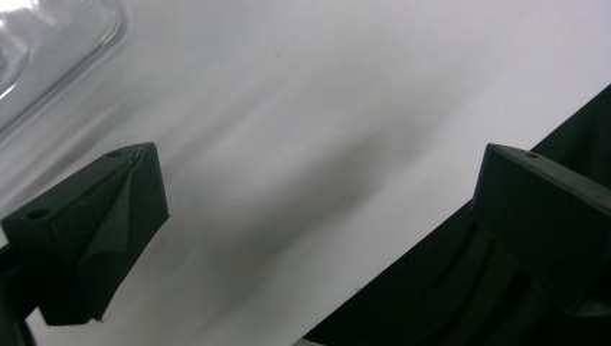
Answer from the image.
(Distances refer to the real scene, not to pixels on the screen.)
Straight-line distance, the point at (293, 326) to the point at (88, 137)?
4.1in
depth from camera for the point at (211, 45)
3.8in
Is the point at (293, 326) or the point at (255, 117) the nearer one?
the point at (255, 117)
